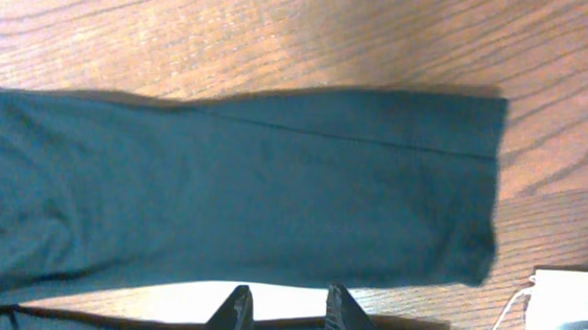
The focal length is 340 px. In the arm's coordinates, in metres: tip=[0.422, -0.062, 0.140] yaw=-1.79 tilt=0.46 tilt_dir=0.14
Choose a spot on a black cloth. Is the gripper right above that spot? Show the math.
Black cloth: pixel (307, 189)
Spot straight below the gripper: (326, 236)
Gap right in the picture ≈ -0.013 m
Gap up in the picture ≈ 0.033 m
Picture right, in the arm's axes = (cos(yaw), sin(yaw)) = (cos(-1.79), sin(-1.79)) = (-0.217, -0.976)
Picture up, in the arm's axes = (-sin(yaw), cos(yaw)) = (0.976, -0.217)
Move = gap right · picture right + gap up · picture up = -0.013 · (-0.217, -0.976) + 0.033 · (0.976, -0.217) = (0.035, 0.006) m
New position = tip + move = (0.422, -0.062) + (0.035, 0.006) = (0.457, -0.056) m
Distance to move = √(0.035² + 0.006²) = 0.036 m
Lined up (within 0.02 m)? 0.036 ≥ 0.02, so no
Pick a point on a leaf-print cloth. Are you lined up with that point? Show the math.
Leaf-print cloth: pixel (577, 307)
Spot straight below the gripper: (326, 236)
Gap right in the picture ≈ 0.155 m
Gap up in the picture ≈ -0.039 m
Picture right, in the arm's axes = (cos(yaw), sin(yaw)) = (cos(-1.79), sin(-1.79)) = (-0.217, -0.976)
Picture up, in the arm's axes = (-sin(yaw), cos(yaw)) = (0.976, -0.217)
Move = gap right · picture right + gap up · picture up = 0.155 · (-0.217, -0.976) + (-0.039) · (0.976, -0.217) = (-0.072, -0.143) m
New position = tip + move = (0.422, -0.062) + (-0.072, -0.143) = (0.350, -0.205) m
Distance to move = √((-0.072)² + (-0.143)²) = 0.160 m
Lined up (within 0.02 m)? 0.160 ≥ 0.02, so no
